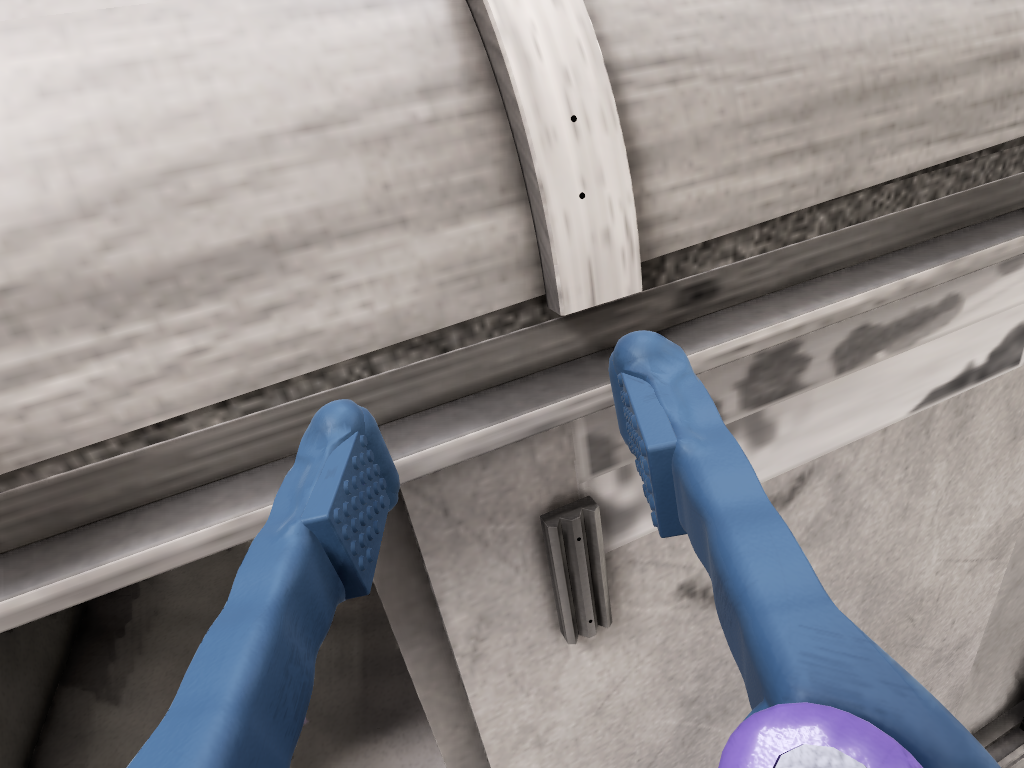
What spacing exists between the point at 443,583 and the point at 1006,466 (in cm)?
42.6

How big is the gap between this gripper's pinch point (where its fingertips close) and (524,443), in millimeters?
101

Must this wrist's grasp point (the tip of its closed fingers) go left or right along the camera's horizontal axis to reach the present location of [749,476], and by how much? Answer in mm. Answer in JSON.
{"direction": "right", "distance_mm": 40}

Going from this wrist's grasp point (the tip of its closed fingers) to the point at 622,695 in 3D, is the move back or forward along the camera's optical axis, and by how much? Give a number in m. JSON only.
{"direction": "forward", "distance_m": 0.200}

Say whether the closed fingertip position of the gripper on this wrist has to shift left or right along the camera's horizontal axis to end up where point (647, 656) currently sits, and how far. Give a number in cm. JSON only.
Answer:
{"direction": "right", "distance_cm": 8.3}

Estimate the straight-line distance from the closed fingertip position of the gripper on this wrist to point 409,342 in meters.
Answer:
0.071

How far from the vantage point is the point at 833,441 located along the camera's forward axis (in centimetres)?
31.7

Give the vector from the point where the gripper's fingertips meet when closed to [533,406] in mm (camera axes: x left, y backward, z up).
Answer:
(-11, -62, 1)

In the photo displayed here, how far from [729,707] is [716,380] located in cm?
26.8

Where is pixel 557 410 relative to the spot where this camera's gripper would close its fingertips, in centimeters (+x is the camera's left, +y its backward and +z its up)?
(-2.0, -6.4, 0.0)

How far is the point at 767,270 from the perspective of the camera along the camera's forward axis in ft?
0.800

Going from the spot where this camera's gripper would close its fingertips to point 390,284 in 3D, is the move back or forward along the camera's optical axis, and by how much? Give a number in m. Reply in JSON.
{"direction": "forward", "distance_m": 0.048}

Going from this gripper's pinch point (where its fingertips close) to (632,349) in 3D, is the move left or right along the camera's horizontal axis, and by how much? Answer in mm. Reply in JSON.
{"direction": "right", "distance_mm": 29}

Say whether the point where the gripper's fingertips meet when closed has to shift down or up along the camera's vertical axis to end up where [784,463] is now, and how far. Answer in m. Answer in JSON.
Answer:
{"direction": "down", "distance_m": 0.035}

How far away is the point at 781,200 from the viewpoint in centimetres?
23.1

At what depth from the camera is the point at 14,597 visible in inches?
6.07

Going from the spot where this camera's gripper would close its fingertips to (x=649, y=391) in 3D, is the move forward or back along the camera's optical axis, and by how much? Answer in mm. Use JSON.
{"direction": "back", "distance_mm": 25}

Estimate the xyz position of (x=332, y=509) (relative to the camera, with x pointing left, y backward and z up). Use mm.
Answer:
(33, -103, -23)

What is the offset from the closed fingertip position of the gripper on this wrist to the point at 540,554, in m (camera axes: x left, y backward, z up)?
(-0.017, -0.128, -0.071)

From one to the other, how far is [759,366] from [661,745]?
0.274 meters
